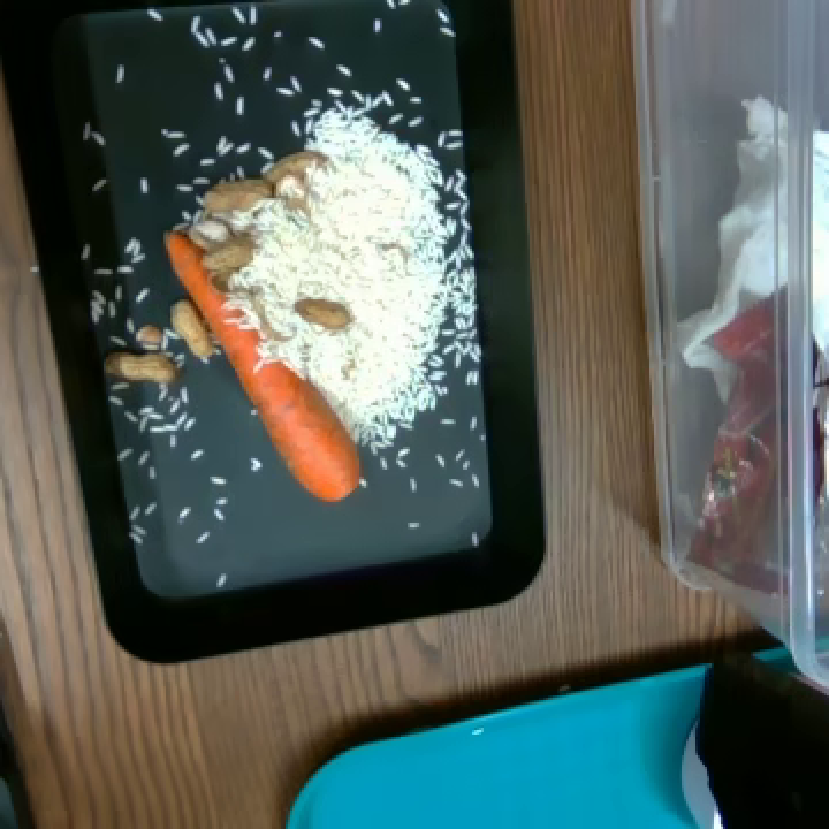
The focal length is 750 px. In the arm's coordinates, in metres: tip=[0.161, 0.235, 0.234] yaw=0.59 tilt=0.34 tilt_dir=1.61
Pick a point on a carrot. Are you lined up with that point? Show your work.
Carrot: at (265, 392)
Going straight down, the gripper lands at: (247, 405)
Error right in the picture ≈ 0.007 m
Error up in the picture ≈ 0.009 m
Picture right, in the arm's axes = (cos(yaw), sin(yaw)) = (cos(0.59), sin(0.59)) = (0.831, 0.556)
Picture up, in the arm's axes = (-sin(yaw), cos(yaw)) = (-0.556, 0.831)
Move = error right × picture right + error up × picture up = 0.007 × (0.831, 0.556) + 0.009 × (-0.556, 0.831) = (0.001, 0.011) m
New position = tip + move = (0.161, 0.235) + (0.001, 0.011) = (0.162, 0.246) m
Distance to move = √(0.001² + 0.011²) = 0.011 m
Lined up (within 0.02 m)? 0.011 < 0.02, so yes
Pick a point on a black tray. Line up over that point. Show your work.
Black tray: at (512, 346)
Going straight down, the gripper lands at: (247, 405)
Error right in the picture ≈ 0.120 m
Error up in the picture ≈ 0.025 m
Picture right, in the arm's axes = (cos(yaw), sin(yaw)) = (cos(0.59), sin(0.59)) = (0.831, 0.556)
Picture up, in the arm's axes = (-sin(yaw), cos(yaw)) = (-0.556, 0.831)
Move = error right × picture right + error up × picture up = 0.120 × (0.831, 0.556) + 0.025 × (-0.556, 0.831) = (0.086, 0.087) m
New position = tip + move = (0.161, 0.235) + (0.086, 0.087) = (0.247, 0.322) m
Distance to move = √(0.086² + 0.087²) = 0.122 m
Lined up to begin with (within 0.02 m)? 0.122 ≥ 0.02, so no
